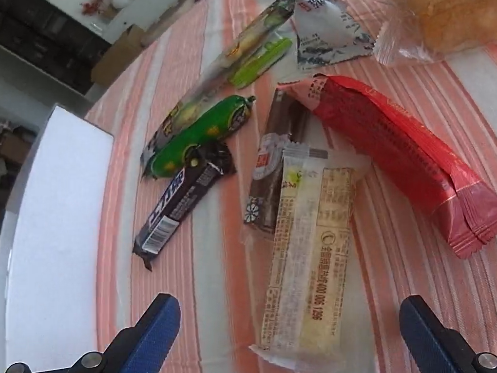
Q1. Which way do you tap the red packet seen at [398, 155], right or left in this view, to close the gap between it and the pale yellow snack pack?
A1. Left

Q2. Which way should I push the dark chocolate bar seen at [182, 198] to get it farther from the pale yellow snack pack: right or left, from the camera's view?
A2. Left

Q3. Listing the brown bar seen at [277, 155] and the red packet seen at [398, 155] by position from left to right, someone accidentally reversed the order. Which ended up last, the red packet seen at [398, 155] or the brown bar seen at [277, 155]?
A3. The brown bar

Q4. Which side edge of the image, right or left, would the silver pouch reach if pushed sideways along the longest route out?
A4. Left

